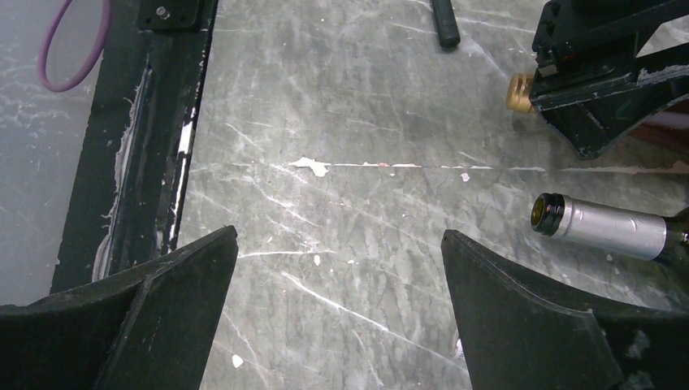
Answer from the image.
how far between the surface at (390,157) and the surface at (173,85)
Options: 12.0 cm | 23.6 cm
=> 23.6 cm
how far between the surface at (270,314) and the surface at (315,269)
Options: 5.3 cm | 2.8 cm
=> 5.3 cm
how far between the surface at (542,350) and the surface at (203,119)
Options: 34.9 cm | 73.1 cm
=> 34.9 cm
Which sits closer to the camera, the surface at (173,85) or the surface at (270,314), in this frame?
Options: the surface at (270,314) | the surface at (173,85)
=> the surface at (270,314)
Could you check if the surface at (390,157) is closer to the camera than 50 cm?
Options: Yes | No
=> Yes
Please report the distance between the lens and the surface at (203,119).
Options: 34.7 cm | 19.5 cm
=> 34.7 cm
